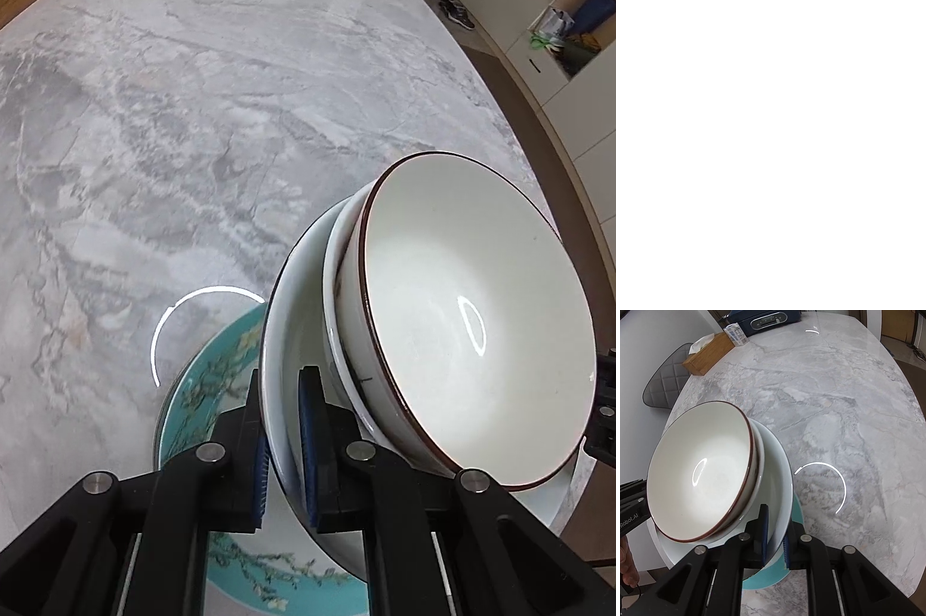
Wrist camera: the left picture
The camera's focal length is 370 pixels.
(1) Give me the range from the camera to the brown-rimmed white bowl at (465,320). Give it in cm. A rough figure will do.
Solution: I'd estimate 15 cm.
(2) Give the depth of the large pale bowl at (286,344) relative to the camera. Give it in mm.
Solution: The camera is 107 mm from the large pale bowl at (286,344).
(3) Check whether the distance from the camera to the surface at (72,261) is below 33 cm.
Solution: Yes
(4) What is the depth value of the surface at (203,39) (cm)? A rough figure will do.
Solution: Close to 28 cm.
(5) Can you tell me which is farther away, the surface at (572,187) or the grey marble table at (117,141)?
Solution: The surface at (572,187) is the farther one.
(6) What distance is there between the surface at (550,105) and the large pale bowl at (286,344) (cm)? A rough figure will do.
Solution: It's about 283 cm.
